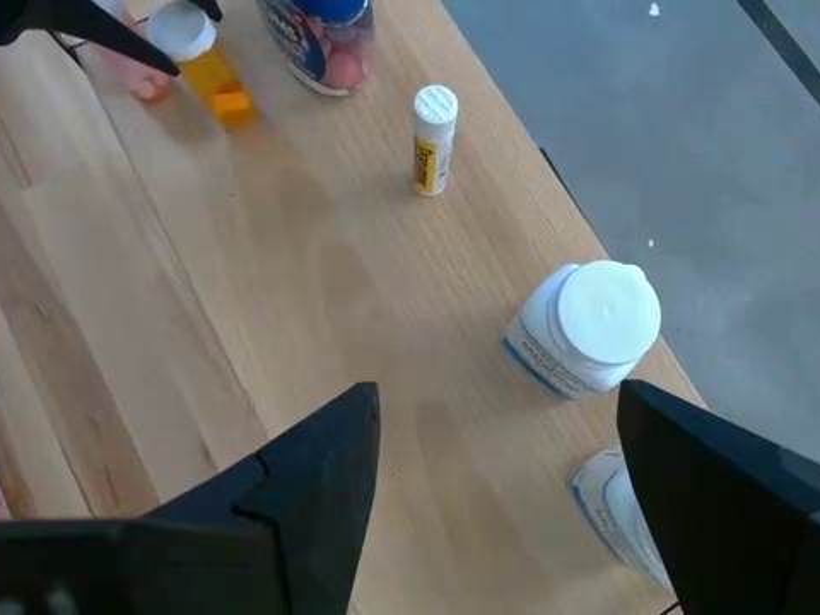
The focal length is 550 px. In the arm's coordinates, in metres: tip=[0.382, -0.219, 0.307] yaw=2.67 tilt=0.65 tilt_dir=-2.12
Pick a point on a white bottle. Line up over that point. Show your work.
White bottle: pixel (590, 328)
Spot straight below the gripper: (454, 442)
Error right in the image: about 0.043 m
Error up in the image: about 0.035 m
Image right, in the arm's axes = (cos(yaw), sin(yaw)) = (cos(2.67), sin(2.67)) = (-0.891, 0.454)
Image up, in the arm's axes = (-sin(yaw), cos(yaw)) = (-0.454, -0.891)
Move = error right * image right + error up * image up = 0.043 * (-0.891, 0.454) + 0.035 * (-0.454, -0.891) = (-0.054, -0.012) m
Goal = tip + move = (0.382, -0.219) + (-0.054, -0.012) = (0.328, -0.231) m
Distance to move = sqrt((-0.054)^2 + (-0.012)^2) = 0.055 m
Lined up before moving (within 0.02 m)? 0.055 >= 0.02, so no
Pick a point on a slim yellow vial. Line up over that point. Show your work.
Slim yellow vial: pixel (431, 140)
Spot straight below the gripper: (454, 442)
Error right in the image: about -0.015 m
Error up in the image: about 0.122 m
Image right, in the arm's axes = (cos(yaw), sin(yaw)) = (cos(2.67), sin(2.67)) = (-0.891, 0.454)
Image up, in the arm's axes = (-sin(yaw), cos(yaw)) = (-0.454, -0.891)
Move = error right * image right + error up * image up = -0.015 * (-0.891, 0.454) + 0.122 * (-0.454, -0.891) = (-0.042, -0.116) m
Goal = tip + move = (0.382, -0.219) + (-0.042, -0.116) = (0.340, -0.335) m
Distance to move = sqrt((-0.042)^2 + (-0.116)^2) = 0.123 m
Lined up before moving (within 0.02 m)? 0.123 >= 0.02, so no
